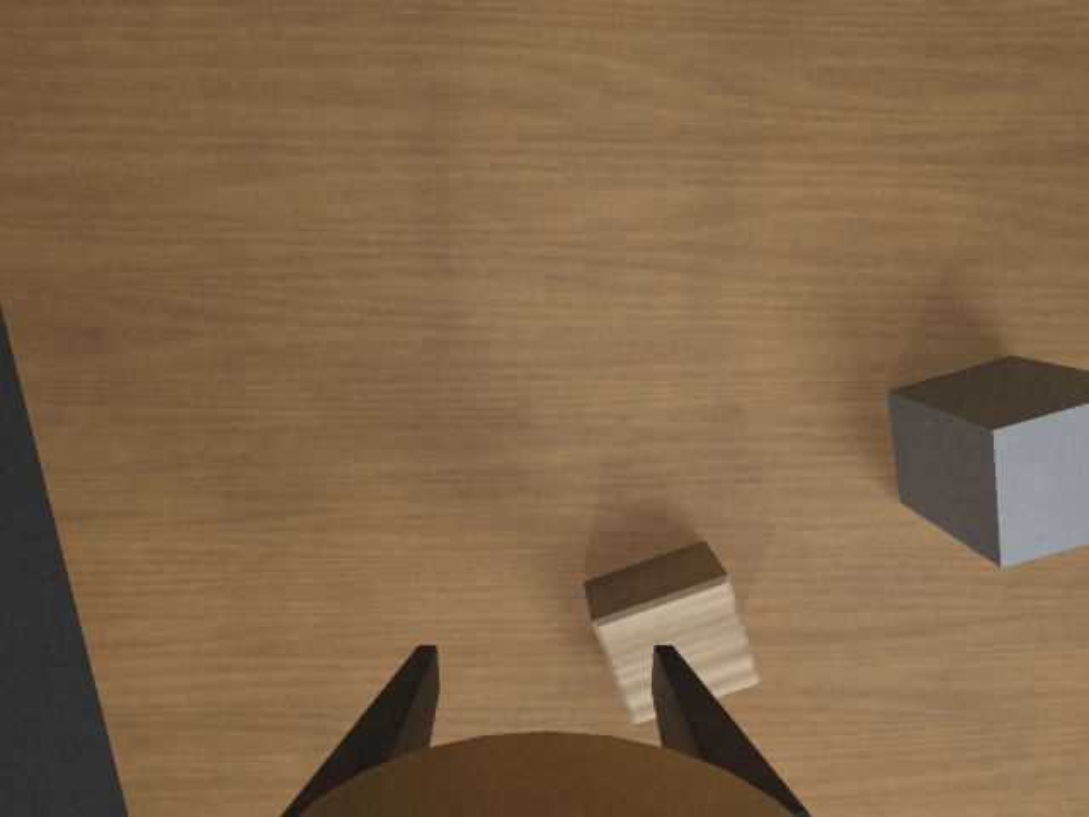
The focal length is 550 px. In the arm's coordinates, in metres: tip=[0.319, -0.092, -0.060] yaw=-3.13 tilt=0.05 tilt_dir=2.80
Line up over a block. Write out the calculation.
Block: pixel (671, 613)
Going straight down, the gripper lands at: (539, 581)
Gap right in the picture ≈ 0.034 m
Gap up in the picture ≈ 0.003 m
Picture right, in the arm's axes = (cos(yaw), sin(yaw)) = (cos(-3.13), sin(-3.13)) = (-1.000, -0.012)
Picture up, in the arm's axes = (-sin(yaw), cos(yaw)) = (0.012, -1.000)
Move = gap right × picture right + gap up × picture up = 0.034 × (-1.000, -0.012) + 0.003 × (0.012, -1.000) = (-0.034, -0.003) m
New position = tip + move = (0.319, -0.092) + (-0.034, -0.003) = (0.285, -0.095) m
Length of the move = √((-0.034)² + (-0.003)²) = 0.034 m
Lined up already (within 0.02 m)? 0.034 ≥ 0.02, so no
